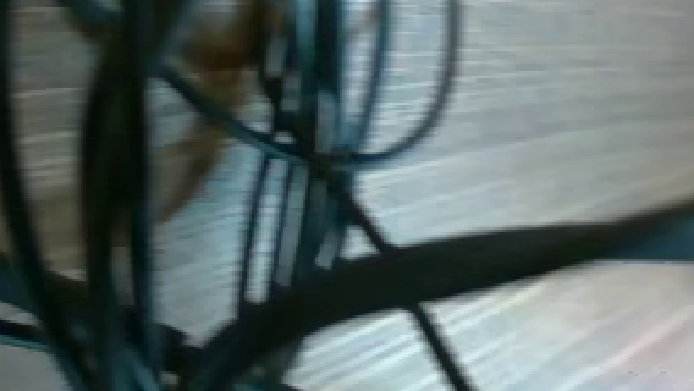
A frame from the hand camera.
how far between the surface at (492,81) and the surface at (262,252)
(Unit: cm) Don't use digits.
Ten centimetres.

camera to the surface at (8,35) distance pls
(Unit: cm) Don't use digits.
Thirteen centimetres.

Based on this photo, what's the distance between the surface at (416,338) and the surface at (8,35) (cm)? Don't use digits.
Nineteen centimetres.

